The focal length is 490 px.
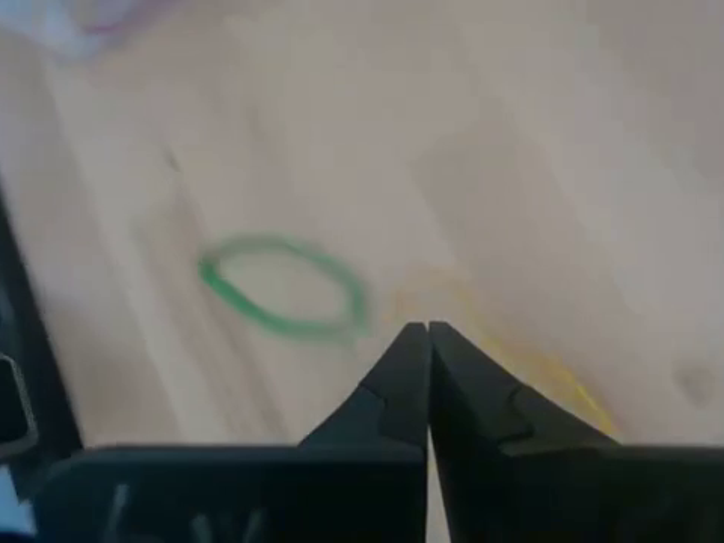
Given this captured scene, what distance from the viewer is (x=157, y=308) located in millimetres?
222

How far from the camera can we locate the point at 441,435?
0.087 metres

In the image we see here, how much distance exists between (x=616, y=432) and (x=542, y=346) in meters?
0.039

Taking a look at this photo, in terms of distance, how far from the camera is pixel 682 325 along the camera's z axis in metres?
0.170

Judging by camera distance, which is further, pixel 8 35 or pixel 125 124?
pixel 8 35

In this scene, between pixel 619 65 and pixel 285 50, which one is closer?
pixel 619 65

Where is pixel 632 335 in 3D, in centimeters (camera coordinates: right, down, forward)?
(9.8, 2.3, 17.3)

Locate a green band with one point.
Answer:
(282, 287)

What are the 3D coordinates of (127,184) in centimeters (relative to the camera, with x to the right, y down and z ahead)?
(-11.1, -4.1, 23.4)

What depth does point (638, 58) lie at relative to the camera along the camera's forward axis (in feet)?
0.611

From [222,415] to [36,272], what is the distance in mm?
121

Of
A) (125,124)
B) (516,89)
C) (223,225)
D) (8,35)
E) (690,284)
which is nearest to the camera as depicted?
(690,284)

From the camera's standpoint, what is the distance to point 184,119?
23.2 centimetres

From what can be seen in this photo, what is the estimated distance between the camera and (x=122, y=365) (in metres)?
0.222

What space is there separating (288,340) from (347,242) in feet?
0.156

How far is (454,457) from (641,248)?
5.35 inches

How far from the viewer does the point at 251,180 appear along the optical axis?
0.718ft

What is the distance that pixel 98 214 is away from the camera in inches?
9.30
